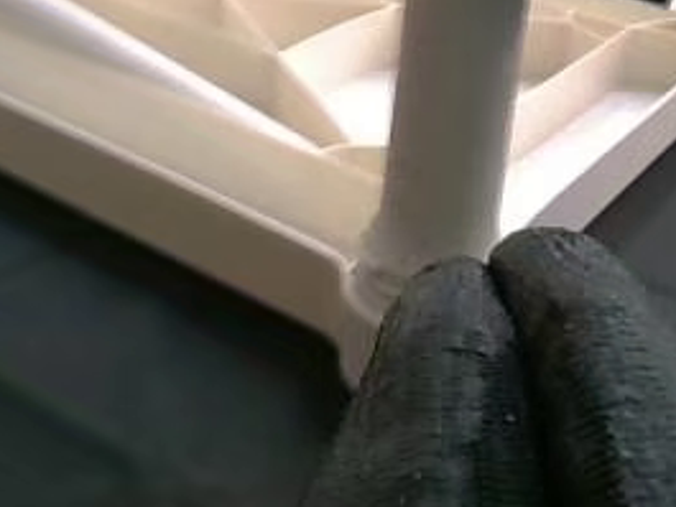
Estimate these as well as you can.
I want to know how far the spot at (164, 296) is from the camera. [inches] Around 14.2 inches.
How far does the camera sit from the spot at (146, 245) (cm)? 38.3 centimeters or so.
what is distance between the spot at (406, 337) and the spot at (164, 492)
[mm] About 236 millimeters, straight-line.
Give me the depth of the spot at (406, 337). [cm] Depth: 7.7 centimeters.
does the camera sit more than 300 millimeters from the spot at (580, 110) Yes.
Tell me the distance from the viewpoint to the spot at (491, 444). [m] That's 0.066 meters.
